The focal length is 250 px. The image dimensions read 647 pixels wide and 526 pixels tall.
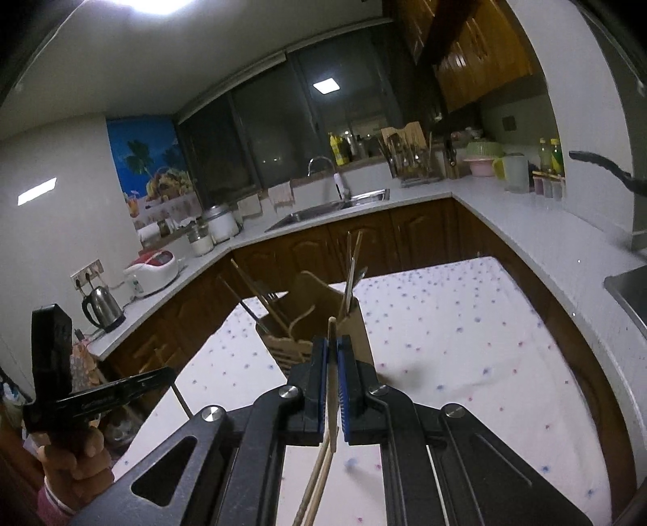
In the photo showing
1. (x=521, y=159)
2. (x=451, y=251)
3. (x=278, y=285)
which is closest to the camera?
(x=521, y=159)

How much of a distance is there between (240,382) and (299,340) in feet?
0.715

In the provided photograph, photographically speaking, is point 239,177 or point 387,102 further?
point 239,177

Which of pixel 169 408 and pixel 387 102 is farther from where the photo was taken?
pixel 387 102

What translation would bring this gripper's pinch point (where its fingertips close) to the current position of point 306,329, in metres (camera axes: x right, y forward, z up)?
(-0.032, 0.212, -0.035)

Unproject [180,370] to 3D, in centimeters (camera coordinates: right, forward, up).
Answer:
(-76.5, 106.2, -47.7)

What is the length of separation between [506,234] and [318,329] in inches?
21.15

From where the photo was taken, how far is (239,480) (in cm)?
3.8

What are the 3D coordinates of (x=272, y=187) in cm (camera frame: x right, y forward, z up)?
(-44.9, 187.2, 71.8)

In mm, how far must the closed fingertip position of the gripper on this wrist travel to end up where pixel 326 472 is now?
232

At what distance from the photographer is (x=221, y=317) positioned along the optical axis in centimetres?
143.0

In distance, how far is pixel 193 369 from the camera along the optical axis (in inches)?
20.16

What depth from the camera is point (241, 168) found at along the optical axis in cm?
205.6

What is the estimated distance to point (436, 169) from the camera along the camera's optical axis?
147.3 cm

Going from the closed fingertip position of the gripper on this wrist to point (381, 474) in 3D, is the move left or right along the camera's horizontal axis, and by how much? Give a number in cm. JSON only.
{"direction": "right", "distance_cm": 6.0}

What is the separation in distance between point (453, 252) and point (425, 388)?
114.1 cm

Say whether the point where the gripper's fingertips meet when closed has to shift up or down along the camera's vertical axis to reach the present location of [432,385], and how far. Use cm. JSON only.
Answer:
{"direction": "down", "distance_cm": 11.8}

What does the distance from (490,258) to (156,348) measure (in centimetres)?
136.6

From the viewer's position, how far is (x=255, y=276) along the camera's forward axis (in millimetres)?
1657

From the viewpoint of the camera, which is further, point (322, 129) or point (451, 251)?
point (322, 129)

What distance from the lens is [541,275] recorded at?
358mm

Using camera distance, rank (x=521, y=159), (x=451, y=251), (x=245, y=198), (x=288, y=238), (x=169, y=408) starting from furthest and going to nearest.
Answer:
(x=245, y=198) > (x=288, y=238) > (x=451, y=251) > (x=521, y=159) > (x=169, y=408)

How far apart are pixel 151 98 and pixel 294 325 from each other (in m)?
2.353

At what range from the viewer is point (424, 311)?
18.44 inches

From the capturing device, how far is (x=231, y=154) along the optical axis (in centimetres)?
201.1

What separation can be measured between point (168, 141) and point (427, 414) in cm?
271.9

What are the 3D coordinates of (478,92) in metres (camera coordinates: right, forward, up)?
(0.715, 0.774, 0.881)
